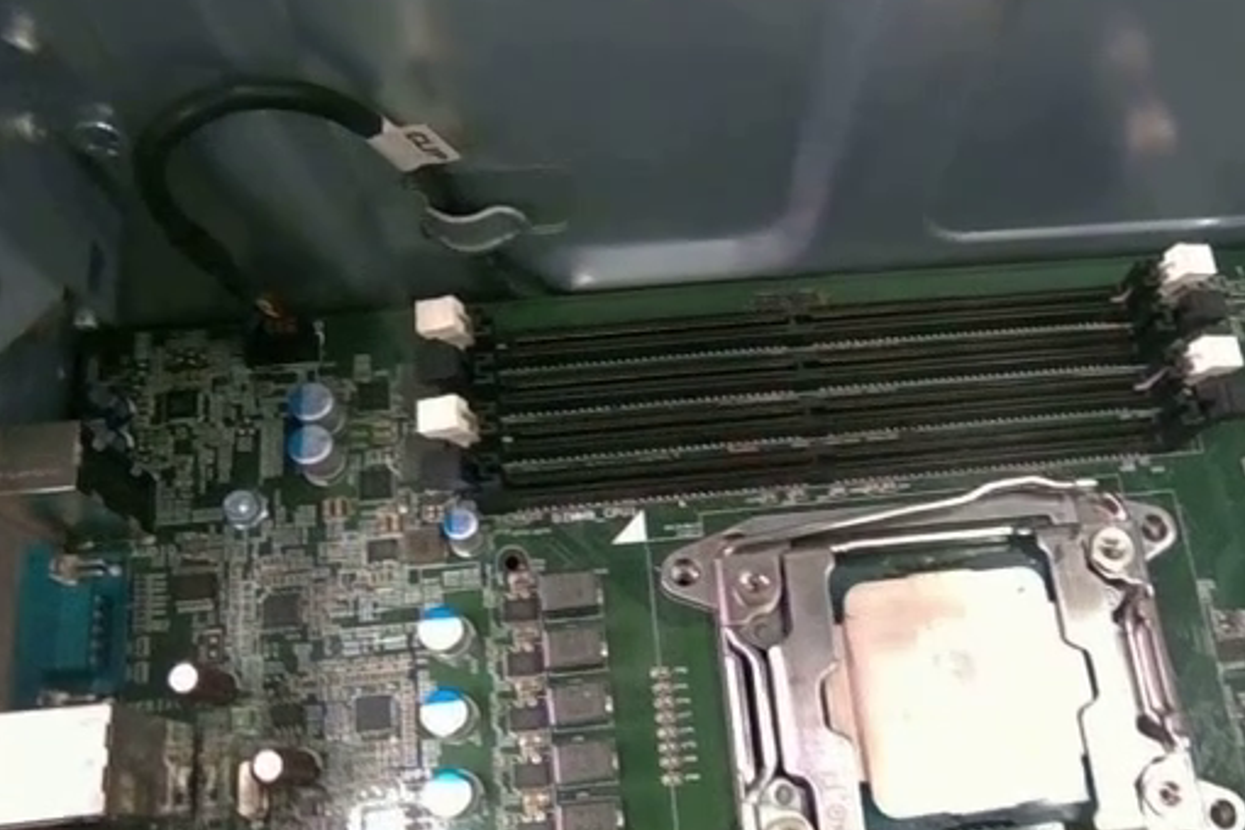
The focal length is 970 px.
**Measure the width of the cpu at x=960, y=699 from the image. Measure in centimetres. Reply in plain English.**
In reality, the cpu at x=960, y=699 is 4.5 centimetres wide.

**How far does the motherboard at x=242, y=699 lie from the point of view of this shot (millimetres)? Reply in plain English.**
The estimated depth of the motherboard at x=242, y=699 from the camera is 176 millimetres.

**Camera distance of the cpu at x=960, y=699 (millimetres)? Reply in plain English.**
The distance from the camera to the cpu at x=960, y=699 is 176 millimetres.

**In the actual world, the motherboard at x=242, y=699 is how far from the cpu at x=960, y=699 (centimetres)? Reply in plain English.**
Between the motherboard at x=242, y=699 and the cpu at x=960, y=699, the distance is 13.2 centimetres.

